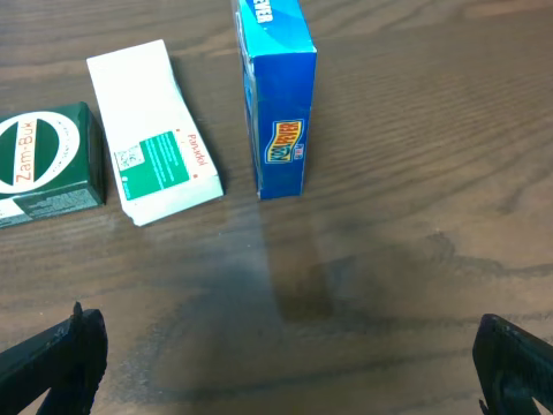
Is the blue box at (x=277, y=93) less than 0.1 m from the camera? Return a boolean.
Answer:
False
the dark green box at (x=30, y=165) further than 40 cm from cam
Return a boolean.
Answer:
False
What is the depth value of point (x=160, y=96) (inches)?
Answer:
8.9 in.
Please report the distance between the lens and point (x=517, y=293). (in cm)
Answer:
19.4 cm.
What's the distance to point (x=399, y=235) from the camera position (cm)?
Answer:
21.1 cm.
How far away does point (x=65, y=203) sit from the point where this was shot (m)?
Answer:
0.208 m.
